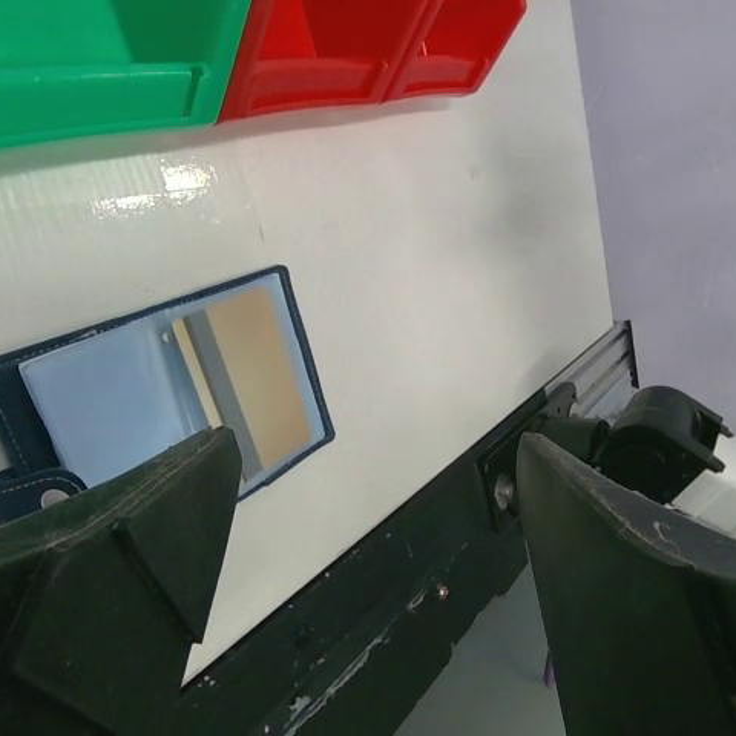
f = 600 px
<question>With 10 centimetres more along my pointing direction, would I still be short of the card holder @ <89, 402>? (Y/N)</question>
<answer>N</answer>
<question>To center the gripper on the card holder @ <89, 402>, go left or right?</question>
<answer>Left, as far as I can tell.</answer>
